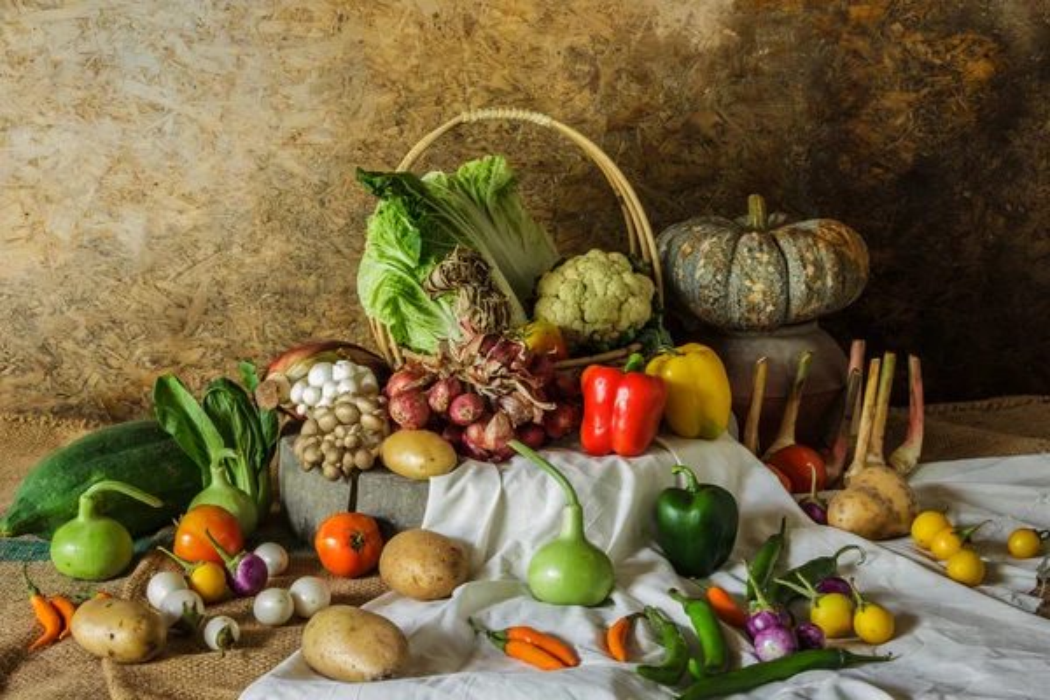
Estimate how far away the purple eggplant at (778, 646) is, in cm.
251.4
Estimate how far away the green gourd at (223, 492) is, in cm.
335.5
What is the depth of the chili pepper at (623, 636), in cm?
256.4
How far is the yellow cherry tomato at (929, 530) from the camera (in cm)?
319.7
